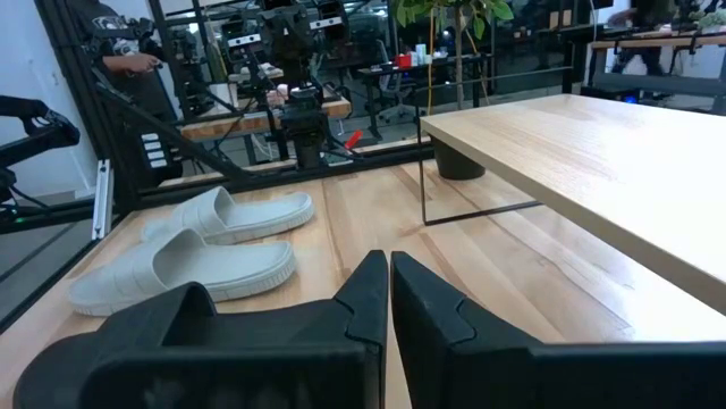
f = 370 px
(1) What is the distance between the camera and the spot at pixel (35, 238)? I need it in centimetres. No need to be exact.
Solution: It's about 66 cm away.
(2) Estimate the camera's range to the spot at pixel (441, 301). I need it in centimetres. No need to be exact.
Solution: It's 7 cm away.
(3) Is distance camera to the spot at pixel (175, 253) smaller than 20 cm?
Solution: No
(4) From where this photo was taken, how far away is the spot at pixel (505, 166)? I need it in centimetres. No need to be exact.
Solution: 26 cm from the camera.
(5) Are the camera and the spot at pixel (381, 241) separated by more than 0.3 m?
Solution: Yes
